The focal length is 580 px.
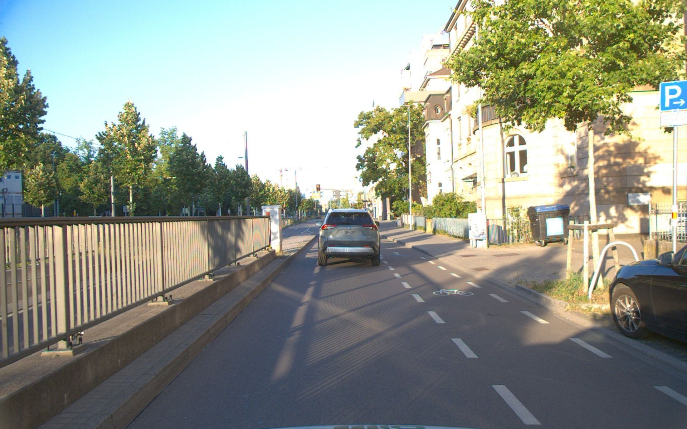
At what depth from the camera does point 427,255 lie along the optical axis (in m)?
23.0

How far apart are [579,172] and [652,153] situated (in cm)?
289

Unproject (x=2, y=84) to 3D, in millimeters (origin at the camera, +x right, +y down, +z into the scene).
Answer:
(-9354, -3268, 15590)

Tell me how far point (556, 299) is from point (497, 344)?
3264 mm

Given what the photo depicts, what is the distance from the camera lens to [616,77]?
9.43 metres

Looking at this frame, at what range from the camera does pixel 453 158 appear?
1957 inches

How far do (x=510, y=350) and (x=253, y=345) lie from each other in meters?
3.04

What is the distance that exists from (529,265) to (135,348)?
482 inches

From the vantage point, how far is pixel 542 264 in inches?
610

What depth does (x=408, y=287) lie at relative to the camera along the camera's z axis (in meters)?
12.4

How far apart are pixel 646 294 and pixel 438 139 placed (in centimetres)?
4847

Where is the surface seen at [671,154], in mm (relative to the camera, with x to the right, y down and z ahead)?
(11783, -1961, 21124)

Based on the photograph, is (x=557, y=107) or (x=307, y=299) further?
(x=307, y=299)

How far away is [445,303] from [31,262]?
24.5 feet

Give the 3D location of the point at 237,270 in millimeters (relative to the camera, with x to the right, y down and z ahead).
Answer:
(-2258, 1140, 11721)

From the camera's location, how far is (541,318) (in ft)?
28.8

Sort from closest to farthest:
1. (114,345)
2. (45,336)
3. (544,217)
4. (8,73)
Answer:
(45,336), (114,345), (8,73), (544,217)

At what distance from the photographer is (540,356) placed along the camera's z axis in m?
6.38

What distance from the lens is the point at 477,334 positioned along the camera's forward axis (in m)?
7.58

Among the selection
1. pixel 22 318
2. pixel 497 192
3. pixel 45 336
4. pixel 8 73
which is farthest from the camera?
pixel 497 192

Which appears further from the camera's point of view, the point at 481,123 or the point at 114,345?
the point at 481,123

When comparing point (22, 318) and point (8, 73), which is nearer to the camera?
point (22, 318)

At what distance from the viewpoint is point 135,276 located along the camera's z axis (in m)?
5.98
